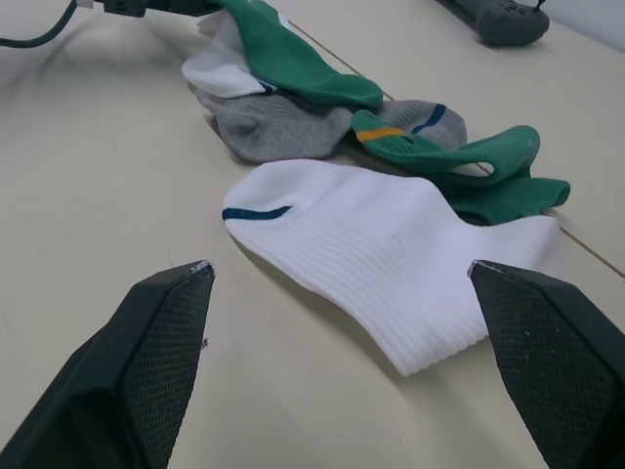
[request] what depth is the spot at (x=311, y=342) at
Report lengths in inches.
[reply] 6.8
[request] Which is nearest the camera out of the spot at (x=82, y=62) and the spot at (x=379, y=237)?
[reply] spot at (x=379, y=237)
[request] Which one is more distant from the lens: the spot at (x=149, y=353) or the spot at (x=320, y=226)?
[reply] spot at (x=320, y=226)
